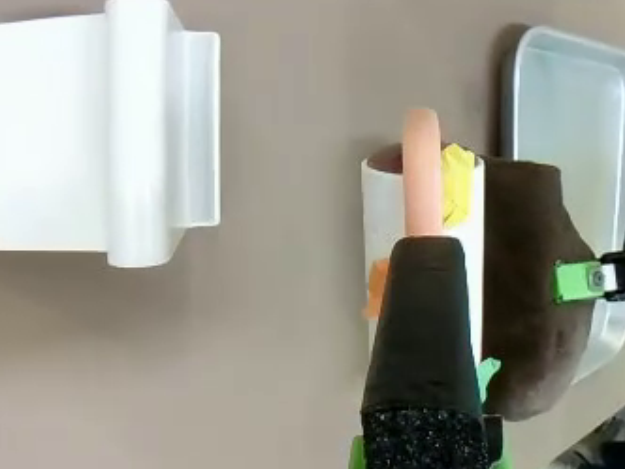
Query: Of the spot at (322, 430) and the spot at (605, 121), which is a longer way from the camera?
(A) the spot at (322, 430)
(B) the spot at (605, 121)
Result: B
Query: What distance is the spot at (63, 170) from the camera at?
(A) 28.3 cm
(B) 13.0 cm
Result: A
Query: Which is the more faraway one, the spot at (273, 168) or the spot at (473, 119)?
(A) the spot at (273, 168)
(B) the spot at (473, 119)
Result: B
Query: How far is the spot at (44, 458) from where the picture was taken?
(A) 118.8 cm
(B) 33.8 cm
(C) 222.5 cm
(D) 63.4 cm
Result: B
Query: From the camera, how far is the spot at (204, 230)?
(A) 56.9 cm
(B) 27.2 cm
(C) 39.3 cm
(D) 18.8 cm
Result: C
